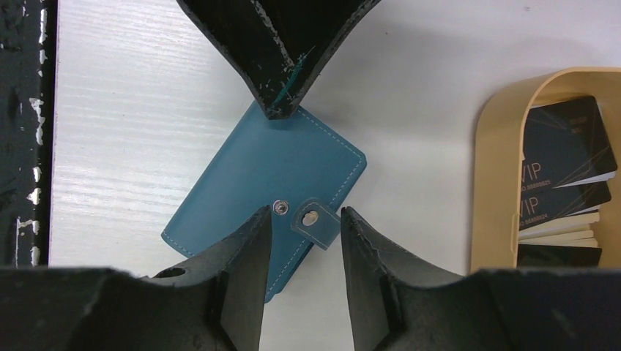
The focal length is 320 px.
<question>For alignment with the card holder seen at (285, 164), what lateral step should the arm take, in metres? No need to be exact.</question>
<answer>Roughly 0.01 m left for the card holder seen at (285, 164).</answer>
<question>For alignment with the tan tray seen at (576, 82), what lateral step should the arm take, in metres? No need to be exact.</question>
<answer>Roughly 0.18 m right for the tan tray seen at (576, 82).</answer>
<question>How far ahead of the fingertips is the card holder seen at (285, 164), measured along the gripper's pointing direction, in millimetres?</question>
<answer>36 mm forward.</answer>
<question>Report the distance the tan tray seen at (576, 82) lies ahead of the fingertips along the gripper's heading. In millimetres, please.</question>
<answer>Estimated 95 mm.</answer>
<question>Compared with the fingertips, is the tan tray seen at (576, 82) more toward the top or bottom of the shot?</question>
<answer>The tan tray seen at (576, 82) is nearer the top of the shot than the fingertips.</answer>
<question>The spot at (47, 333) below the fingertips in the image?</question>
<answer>Yes.</answer>
